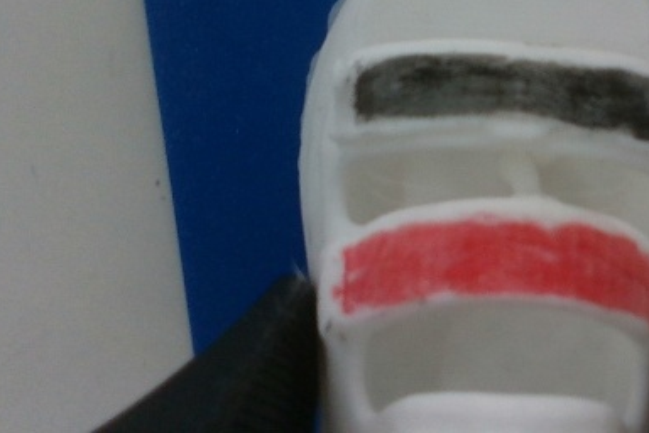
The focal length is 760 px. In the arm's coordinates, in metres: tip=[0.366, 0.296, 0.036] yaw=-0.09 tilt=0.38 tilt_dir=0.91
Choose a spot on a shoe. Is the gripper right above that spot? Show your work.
Shoe: pixel (501, 181)
Going straight down, the gripper lands at: (477, 338)
Offset right in the picture ~ -0.004 m
Offset up in the picture ~ 0.028 m
Picture right, in the arm's axes = (cos(yaw), sin(yaw)) = (cos(-0.09), sin(-0.09)) = (0.996, -0.090)
Picture up, in the arm's axes = (-sin(yaw), cos(yaw)) = (0.090, 0.996)
Move = offset right * picture right + offset up * picture up = -0.004 * (0.996, -0.090) + 0.028 * (0.090, 0.996) = (-0.001, 0.028) m
New position = tip + move = (0.366, 0.296) + (-0.001, 0.028) = (0.365, 0.324) m
Length of the move = sqrt((-0.001)**2 + 0.028**2) = 0.028 m
Lined up (within 0.02 m)? 0.028 >= 0.02, so no
